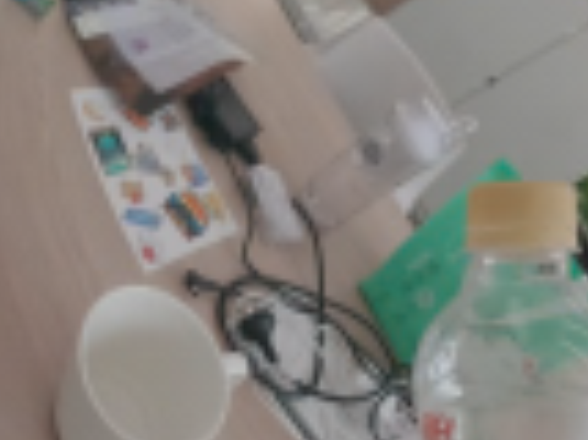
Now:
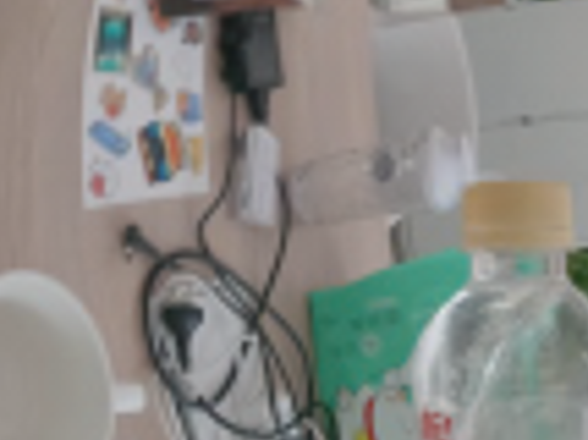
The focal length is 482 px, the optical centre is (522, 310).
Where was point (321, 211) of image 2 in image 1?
[339, 210]
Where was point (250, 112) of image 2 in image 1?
[244, 160]
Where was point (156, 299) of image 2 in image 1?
[231, 320]
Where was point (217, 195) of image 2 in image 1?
[246, 230]
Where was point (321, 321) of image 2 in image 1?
[377, 300]
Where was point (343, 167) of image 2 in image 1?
[340, 167]
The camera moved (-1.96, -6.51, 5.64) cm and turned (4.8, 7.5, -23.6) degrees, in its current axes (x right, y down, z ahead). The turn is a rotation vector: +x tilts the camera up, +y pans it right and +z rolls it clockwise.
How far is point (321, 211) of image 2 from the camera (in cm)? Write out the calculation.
Same point in image 1: (339, 210)
Lens distortion: too large to triangulate
Depth by eye ≈ 46.7 cm
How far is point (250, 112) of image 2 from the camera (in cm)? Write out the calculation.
Same point in image 1: (244, 160)
Lens distortion: too large to triangulate
Depth by eye ≈ 39.2 cm
